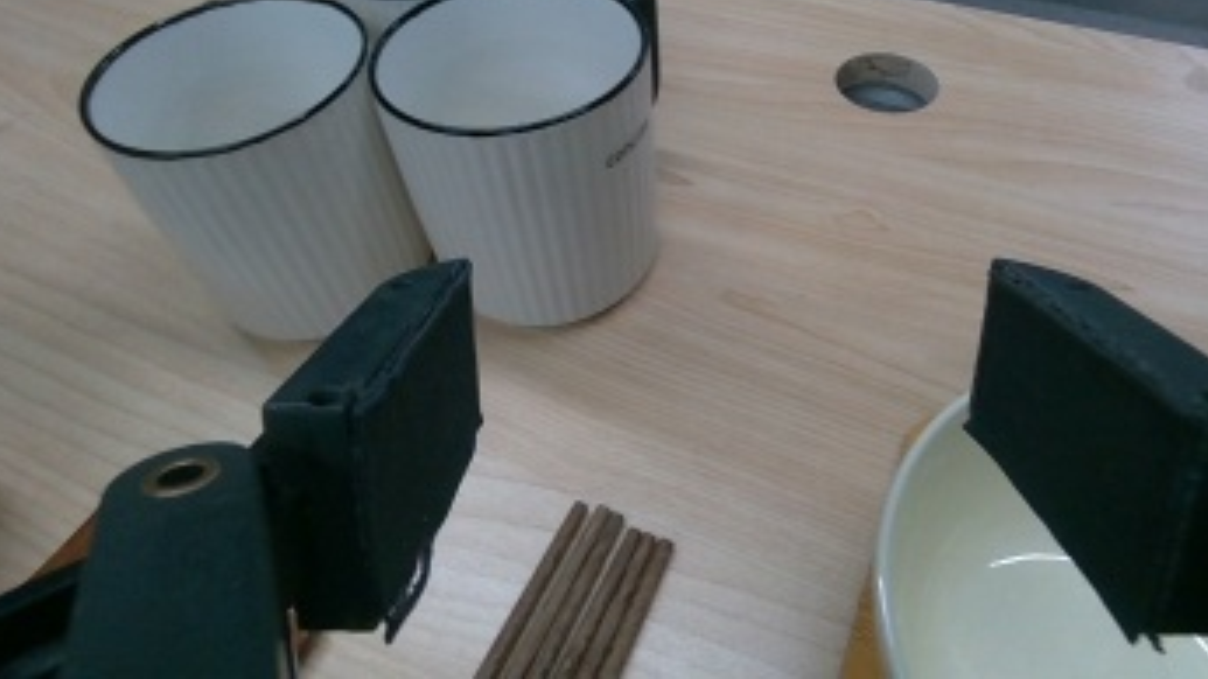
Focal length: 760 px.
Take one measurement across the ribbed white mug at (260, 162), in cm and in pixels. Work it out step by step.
Actual size ≈ 7.7 cm
Edge pixels: (163, 231), (367, 88)
Size in the image = √((367 - 163)² + (231 - 88)²) = 249 px
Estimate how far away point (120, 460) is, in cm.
25.3
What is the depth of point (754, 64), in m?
0.388
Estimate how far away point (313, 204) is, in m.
0.234
